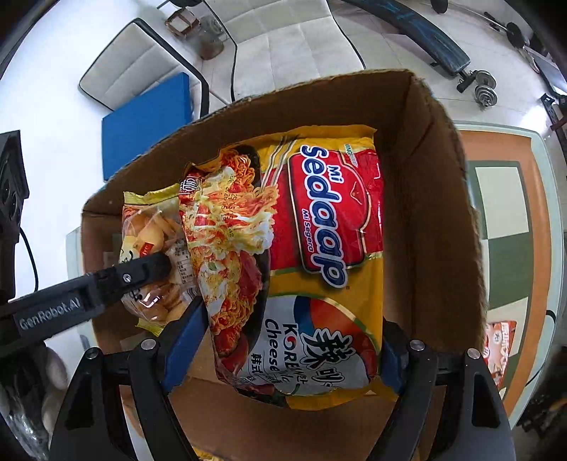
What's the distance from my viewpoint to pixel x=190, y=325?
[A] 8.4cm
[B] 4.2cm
[A]
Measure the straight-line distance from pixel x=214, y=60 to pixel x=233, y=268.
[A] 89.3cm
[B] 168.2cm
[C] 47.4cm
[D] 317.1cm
[B]
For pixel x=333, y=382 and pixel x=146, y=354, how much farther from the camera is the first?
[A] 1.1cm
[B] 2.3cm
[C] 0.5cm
[B]
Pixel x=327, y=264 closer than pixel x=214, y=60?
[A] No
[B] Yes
[B]
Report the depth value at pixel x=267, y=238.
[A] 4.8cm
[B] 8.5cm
[B]
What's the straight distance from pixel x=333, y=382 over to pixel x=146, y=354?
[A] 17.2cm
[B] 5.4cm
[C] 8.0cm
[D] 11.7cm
[C]
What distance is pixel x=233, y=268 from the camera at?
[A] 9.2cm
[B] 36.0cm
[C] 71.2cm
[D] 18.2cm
[A]
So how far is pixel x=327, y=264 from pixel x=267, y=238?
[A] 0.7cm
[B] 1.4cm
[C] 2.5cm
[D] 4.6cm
[C]
